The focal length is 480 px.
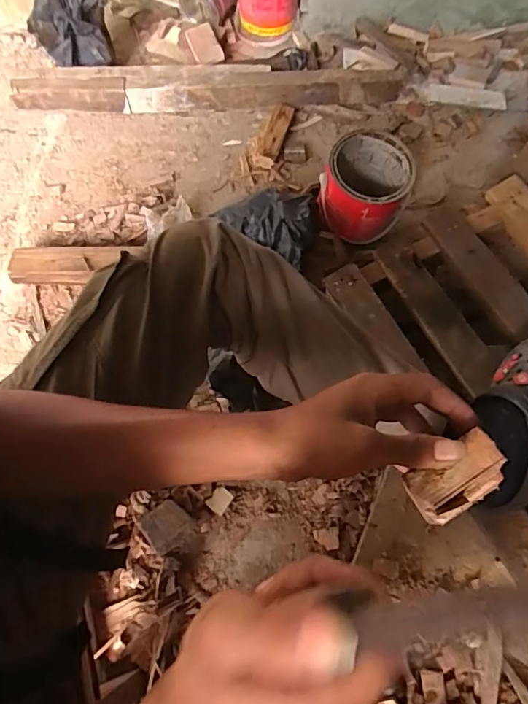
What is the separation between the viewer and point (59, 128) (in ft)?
3.59

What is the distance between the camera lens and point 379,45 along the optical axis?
1175mm

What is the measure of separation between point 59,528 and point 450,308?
60.7cm

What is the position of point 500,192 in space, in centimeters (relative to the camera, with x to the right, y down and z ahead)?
(39.8, -26.8, 78.4)

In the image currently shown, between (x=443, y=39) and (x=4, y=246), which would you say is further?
(x=443, y=39)

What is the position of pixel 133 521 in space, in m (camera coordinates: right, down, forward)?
(-0.192, 0.252, 0.713)

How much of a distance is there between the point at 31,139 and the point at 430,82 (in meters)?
0.95

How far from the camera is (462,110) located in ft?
3.58

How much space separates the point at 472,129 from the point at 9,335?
1080mm

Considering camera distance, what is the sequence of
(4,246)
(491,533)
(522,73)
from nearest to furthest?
(491,533) → (4,246) → (522,73)

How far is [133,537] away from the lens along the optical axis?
2.327 ft

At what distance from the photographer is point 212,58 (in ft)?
3.69

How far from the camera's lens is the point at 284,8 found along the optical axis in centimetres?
115.8

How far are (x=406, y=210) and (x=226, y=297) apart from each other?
2.099 ft

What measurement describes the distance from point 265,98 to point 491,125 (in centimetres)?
52.8

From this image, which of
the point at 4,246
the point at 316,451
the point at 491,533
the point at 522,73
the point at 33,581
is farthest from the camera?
the point at 522,73

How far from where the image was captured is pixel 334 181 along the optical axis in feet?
2.62

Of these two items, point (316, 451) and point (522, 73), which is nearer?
point (316, 451)

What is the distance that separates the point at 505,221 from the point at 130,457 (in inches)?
28.30

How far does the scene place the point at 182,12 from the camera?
47.50 inches

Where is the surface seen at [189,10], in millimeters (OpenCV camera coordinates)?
(-185, -858, 1197)

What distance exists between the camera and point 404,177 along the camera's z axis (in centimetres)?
87.8
